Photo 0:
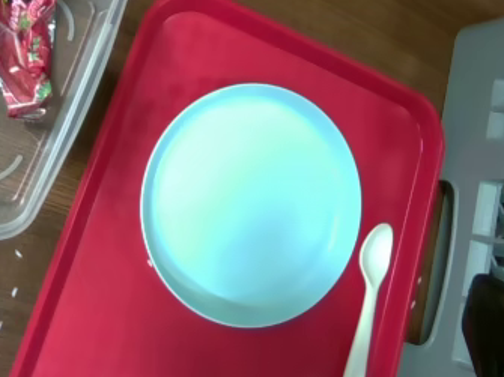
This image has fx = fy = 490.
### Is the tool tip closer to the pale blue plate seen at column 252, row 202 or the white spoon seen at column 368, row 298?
the pale blue plate

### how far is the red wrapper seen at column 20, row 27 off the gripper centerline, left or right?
left 14.2 centimetres

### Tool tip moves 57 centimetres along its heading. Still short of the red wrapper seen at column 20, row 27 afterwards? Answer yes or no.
no

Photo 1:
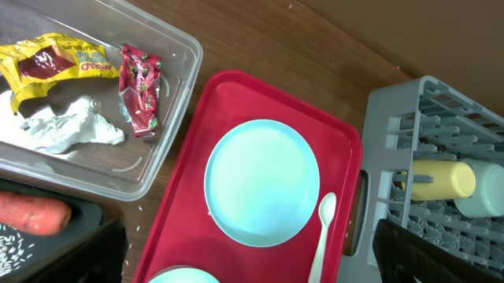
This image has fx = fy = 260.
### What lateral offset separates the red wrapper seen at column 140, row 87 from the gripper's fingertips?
left 14.4 centimetres

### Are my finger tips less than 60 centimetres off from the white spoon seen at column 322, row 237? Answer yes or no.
yes

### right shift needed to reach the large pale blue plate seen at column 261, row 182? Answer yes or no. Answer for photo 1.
yes

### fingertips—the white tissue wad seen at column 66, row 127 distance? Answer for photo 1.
29.8 centimetres

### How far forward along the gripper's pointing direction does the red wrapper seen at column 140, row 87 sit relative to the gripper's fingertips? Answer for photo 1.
25.4 centimetres

